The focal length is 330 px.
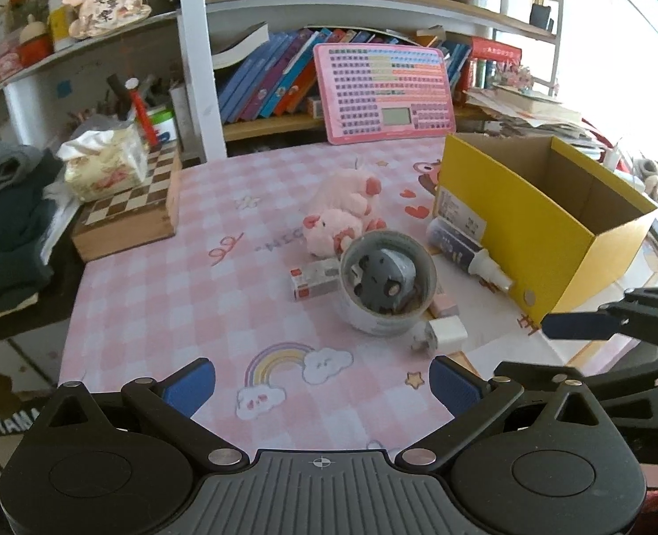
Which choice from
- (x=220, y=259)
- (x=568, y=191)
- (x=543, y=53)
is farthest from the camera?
(x=543, y=53)

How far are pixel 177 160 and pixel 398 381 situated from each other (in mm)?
517

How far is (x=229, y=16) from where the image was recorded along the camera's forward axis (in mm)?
606

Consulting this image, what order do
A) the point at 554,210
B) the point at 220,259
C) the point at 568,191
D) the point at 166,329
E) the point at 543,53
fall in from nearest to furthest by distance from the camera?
the point at 554,210 < the point at 166,329 < the point at 220,259 < the point at 568,191 < the point at 543,53

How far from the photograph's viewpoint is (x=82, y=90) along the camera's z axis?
0.57 meters

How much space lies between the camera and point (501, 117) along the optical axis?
63.5 centimetres

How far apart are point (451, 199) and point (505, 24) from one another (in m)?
0.71

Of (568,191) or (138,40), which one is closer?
(568,191)

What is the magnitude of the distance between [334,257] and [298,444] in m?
0.19

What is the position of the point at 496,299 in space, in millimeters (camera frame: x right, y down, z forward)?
(175, 32, 315)

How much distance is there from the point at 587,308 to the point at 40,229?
70.6 centimetres

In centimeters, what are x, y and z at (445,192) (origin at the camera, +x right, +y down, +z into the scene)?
(14.4, -9.4, 38.9)

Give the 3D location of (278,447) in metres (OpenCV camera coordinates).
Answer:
(-0.036, 0.128, 0.211)

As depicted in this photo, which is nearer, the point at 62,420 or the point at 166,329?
the point at 62,420

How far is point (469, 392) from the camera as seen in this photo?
4.03 inches

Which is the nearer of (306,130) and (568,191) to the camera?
(568,191)

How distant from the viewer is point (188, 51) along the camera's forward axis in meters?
0.43

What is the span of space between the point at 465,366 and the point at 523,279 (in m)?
0.11

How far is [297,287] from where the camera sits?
31.1 centimetres

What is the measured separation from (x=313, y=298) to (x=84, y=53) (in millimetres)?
848

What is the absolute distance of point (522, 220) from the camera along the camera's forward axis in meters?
0.28

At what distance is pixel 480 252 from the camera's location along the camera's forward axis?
322 mm

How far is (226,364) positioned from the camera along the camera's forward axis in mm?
263
